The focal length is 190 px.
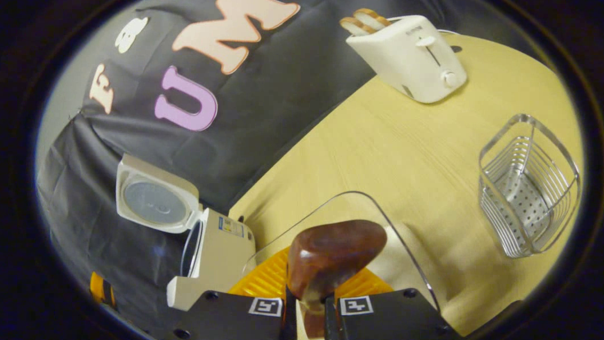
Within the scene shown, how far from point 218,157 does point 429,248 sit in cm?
81.5

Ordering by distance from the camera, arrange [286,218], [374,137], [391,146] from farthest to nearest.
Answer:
[286,218], [374,137], [391,146]

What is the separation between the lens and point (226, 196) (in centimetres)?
89.0

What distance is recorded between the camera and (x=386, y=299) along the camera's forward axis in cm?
5.9

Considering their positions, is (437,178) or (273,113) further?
(273,113)

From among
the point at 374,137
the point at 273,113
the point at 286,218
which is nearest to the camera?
the point at 374,137

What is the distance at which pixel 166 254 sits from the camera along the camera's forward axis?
0.660m

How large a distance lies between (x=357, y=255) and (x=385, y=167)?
25.2 centimetres

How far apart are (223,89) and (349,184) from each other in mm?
580

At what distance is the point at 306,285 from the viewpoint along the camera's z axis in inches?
2.78

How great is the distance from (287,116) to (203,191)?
0.598m

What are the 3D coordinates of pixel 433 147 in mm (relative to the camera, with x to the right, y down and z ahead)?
(196, -39, 223)

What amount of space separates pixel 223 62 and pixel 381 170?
629 mm

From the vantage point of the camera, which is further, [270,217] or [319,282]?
[270,217]

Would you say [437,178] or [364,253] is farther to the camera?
[437,178]

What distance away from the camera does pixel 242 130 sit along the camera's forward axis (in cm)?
69.7

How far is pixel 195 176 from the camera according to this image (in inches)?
31.53

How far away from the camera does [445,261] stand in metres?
0.131

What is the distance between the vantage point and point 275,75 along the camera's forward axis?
0.554m

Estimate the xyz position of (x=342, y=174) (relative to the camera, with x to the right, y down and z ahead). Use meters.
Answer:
(0.079, 0.009, 0.356)

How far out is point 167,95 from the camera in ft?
1.791

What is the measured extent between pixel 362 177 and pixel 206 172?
74.8cm

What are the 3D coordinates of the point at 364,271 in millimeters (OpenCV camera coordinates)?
(38, 72, 94)
